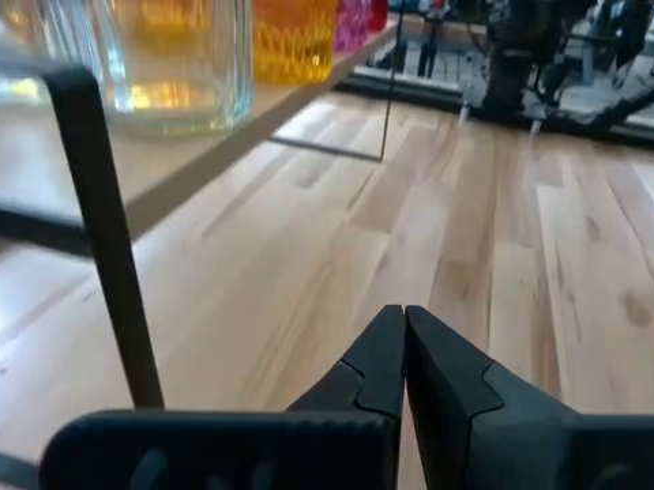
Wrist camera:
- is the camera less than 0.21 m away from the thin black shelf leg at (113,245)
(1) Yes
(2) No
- 1
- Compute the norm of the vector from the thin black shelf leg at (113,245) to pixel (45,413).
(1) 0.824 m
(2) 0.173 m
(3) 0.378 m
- 2
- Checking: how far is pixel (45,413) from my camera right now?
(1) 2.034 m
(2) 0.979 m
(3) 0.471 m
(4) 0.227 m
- 4
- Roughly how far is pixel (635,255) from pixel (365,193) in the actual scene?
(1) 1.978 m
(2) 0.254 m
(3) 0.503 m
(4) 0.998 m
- 2
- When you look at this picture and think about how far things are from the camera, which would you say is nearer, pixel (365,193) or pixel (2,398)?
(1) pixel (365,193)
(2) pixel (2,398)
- 2
